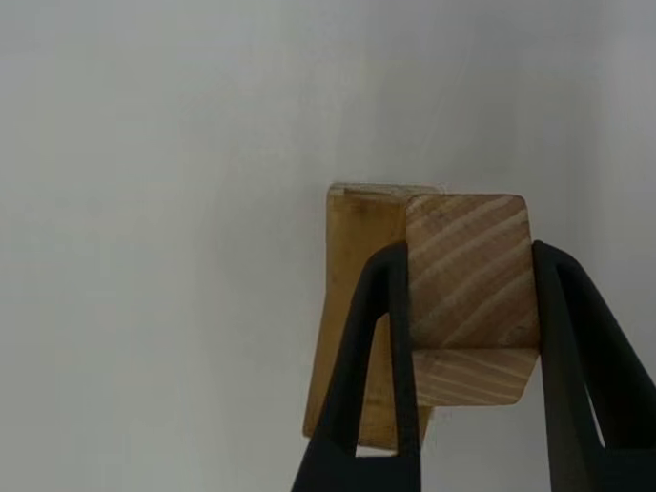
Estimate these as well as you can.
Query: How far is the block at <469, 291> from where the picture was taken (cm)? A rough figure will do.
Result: about 11 centimetres
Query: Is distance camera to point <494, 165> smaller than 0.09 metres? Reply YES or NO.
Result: NO
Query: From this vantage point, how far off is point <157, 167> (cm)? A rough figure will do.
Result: about 18 centimetres
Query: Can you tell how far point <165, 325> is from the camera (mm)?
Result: about 193 millimetres
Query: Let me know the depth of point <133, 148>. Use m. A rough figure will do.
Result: about 0.18 metres
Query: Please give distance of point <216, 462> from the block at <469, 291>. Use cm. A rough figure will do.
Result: about 12 centimetres
